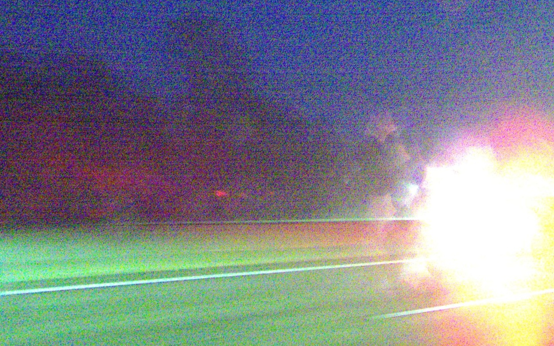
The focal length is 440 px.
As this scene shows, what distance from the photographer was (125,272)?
909 cm

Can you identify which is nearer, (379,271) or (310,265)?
(379,271)

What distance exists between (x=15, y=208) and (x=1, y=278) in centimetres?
3211

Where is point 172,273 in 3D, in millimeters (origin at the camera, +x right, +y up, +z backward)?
(-1959, -1852, -8458)

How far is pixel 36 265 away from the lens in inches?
337

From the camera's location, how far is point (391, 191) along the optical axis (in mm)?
50098

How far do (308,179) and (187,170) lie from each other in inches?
469

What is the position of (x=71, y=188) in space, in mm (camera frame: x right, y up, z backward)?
(-16386, -1251, -37153)

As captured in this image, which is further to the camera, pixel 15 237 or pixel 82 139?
pixel 82 139

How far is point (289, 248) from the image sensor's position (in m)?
10.8

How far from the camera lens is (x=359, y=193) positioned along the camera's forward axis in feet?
158

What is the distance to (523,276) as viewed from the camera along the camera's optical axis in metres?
7.93

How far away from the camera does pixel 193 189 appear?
40.5m

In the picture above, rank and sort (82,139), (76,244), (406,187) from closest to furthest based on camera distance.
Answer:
(76,244)
(82,139)
(406,187)

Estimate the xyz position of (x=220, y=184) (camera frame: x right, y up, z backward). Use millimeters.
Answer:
(-5100, -1092, -40938)

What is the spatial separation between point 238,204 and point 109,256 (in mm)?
34299

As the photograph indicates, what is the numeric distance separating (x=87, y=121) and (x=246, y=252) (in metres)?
35.1

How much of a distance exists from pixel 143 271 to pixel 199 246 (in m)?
1.31

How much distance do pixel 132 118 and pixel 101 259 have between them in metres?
31.1

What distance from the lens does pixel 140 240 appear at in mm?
9491

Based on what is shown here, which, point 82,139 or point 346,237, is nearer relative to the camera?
point 346,237

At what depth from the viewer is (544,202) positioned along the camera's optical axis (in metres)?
36.5

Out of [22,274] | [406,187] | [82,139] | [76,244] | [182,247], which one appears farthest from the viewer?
[406,187]
